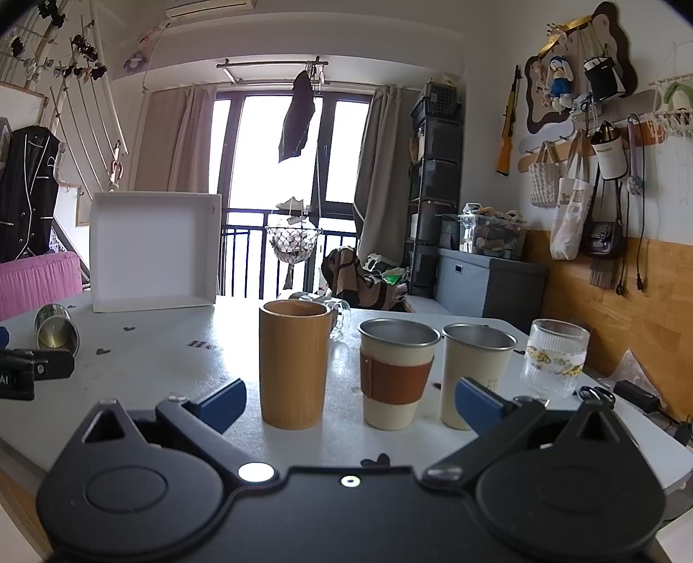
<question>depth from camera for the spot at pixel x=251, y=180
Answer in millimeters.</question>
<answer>2699 millimeters</answer>
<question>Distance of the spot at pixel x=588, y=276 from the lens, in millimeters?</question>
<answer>1100 millimeters</answer>
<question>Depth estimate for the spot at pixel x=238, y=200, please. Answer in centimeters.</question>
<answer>273.0 centimeters</answer>
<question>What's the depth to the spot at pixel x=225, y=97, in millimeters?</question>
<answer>2460 millimeters</answer>
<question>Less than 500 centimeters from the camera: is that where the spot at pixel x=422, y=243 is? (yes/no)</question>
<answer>yes</answer>
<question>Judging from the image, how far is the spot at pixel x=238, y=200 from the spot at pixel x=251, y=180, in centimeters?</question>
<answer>22.1 centimeters</answer>
